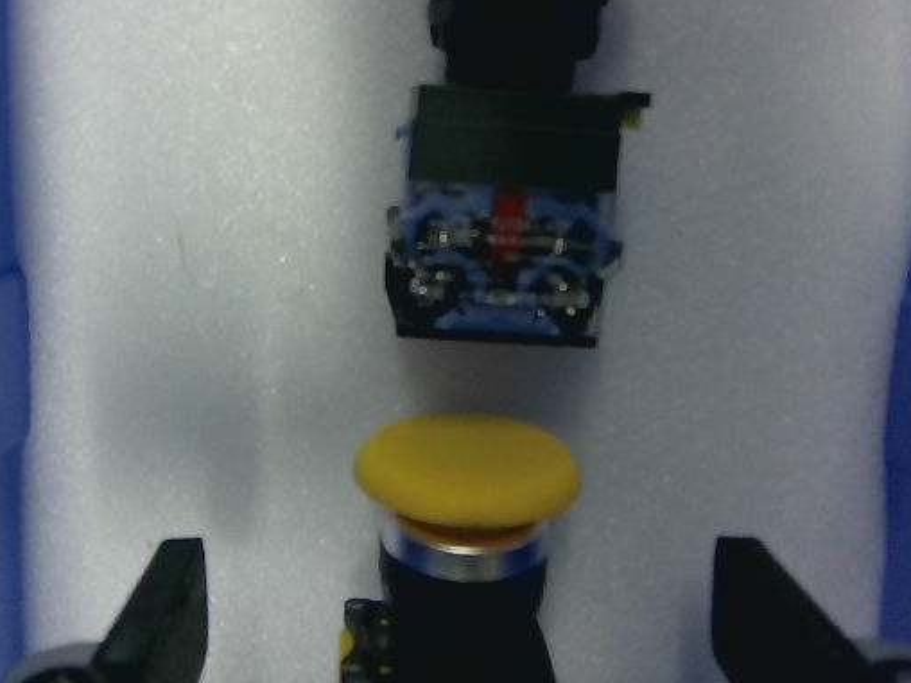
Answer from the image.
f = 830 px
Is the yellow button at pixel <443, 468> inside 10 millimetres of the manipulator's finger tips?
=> no
